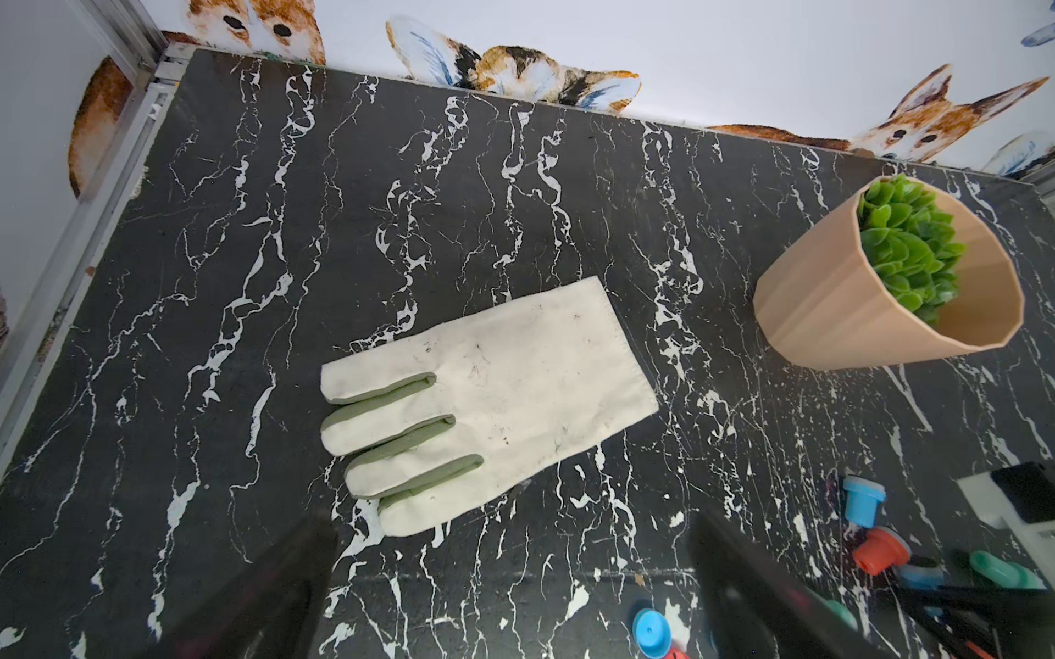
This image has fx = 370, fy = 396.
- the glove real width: 13.6 cm
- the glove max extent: 24.0 cm
